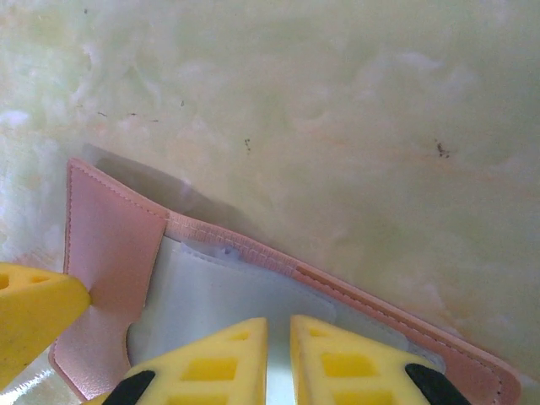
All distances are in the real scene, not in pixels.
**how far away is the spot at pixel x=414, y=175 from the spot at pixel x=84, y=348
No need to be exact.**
Roughly 6 inches.

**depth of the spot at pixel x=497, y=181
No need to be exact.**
I'd say 3 inches.

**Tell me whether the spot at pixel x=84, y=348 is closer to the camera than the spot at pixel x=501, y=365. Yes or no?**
no

